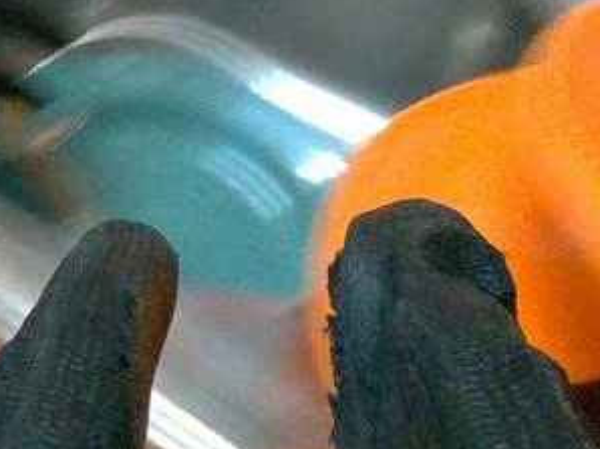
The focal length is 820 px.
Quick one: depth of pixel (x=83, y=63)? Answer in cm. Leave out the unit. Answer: 44.7
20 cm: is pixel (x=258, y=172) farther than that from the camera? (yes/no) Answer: Yes.
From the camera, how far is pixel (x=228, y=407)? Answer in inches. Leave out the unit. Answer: 8.0
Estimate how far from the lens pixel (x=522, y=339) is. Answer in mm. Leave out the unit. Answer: 78
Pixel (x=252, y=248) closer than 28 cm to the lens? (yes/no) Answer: No.
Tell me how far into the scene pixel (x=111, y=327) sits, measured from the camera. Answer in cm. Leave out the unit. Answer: 7.6
